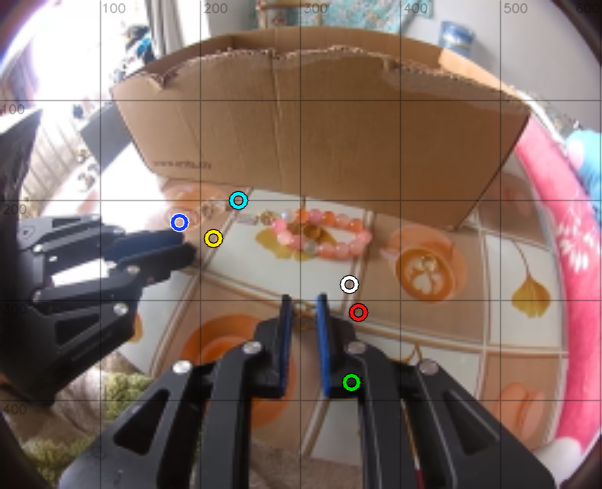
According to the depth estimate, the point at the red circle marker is 0.194 m from the camera.
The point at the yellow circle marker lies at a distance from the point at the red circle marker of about 0.160 m.
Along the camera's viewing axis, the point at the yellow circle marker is 0.236 m out.
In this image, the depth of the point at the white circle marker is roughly 0.206 m.
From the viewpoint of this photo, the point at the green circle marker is 0.073 m away.
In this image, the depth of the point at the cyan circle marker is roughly 0.259 m.
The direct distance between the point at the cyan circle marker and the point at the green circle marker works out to 0.233 m.
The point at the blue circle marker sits 0.246 m from the camera.
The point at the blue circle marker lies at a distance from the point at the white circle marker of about 0.197 m.
